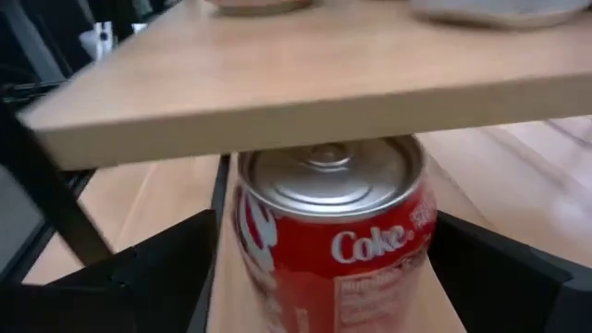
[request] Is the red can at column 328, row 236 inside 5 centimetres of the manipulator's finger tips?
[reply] yes
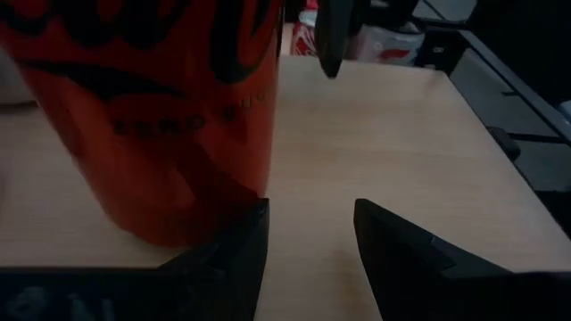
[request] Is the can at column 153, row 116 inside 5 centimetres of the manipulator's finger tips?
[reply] no
